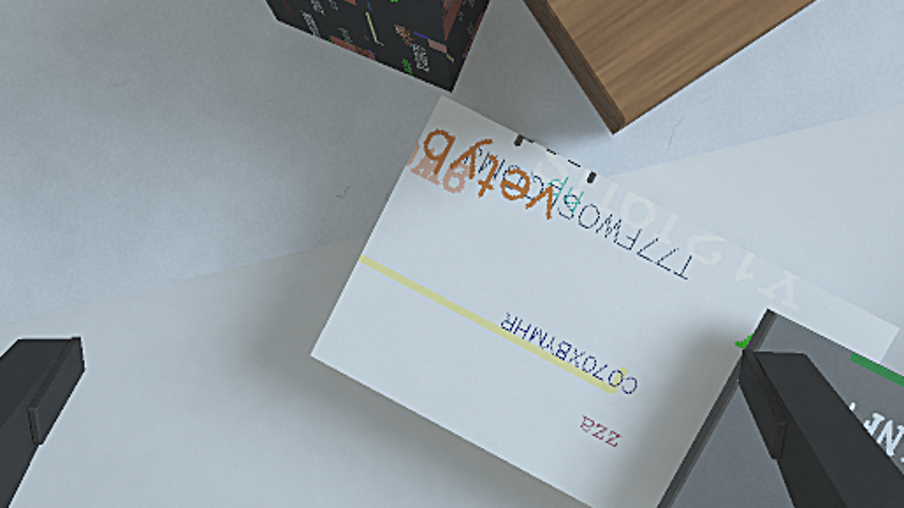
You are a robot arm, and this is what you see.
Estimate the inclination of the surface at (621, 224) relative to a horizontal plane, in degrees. 0
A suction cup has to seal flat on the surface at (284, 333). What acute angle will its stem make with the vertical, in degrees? 0
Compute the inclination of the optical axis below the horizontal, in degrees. 82
